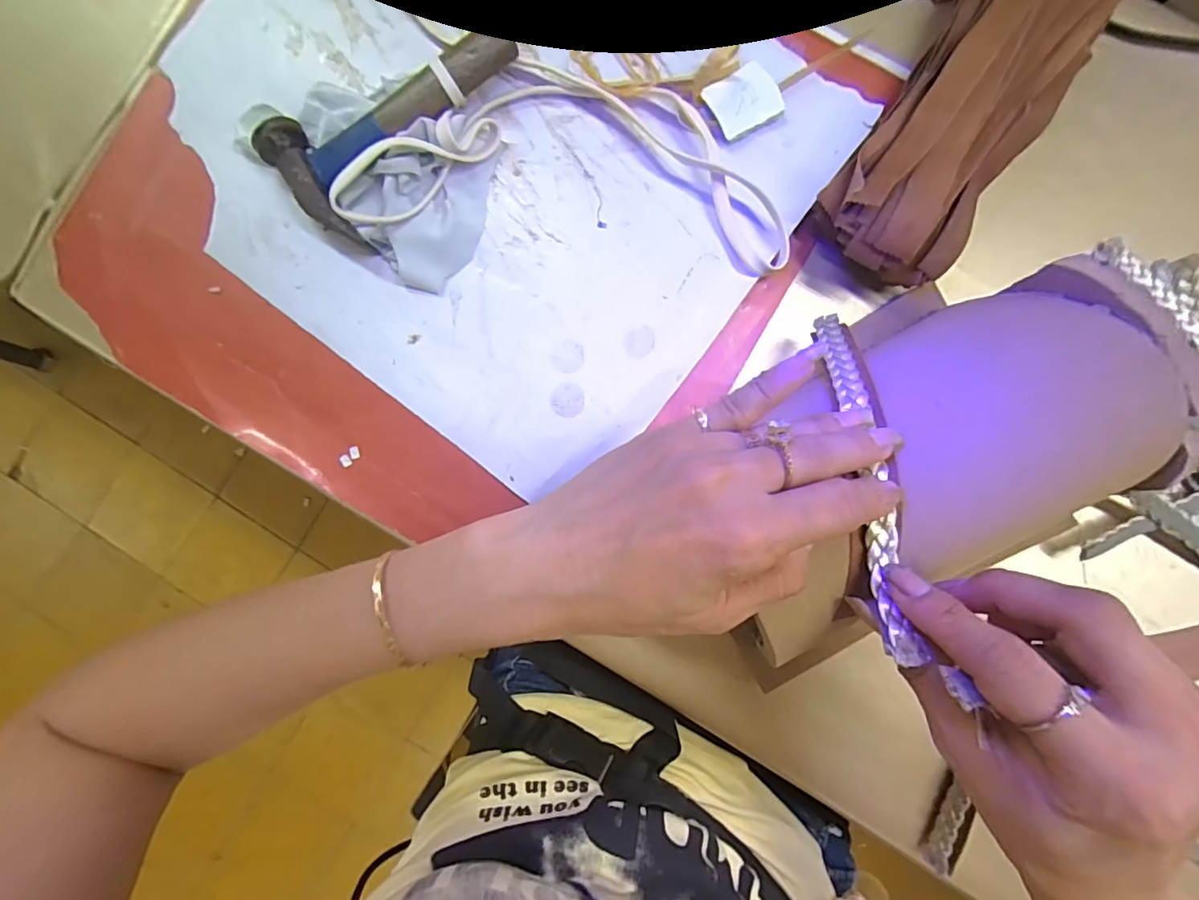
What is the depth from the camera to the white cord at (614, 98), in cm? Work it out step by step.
Edges: (329, 187), (787, 236)
True span across the line of sight: about 27.4 cm
Apparent span = sqrt((787 - 329)^2 + (236 - 187)^2) = 461 px
Focal length: about 520 px
Depth = focal length * true span / apparent span = 520 * 27.4 / 461 = 30.9 cm
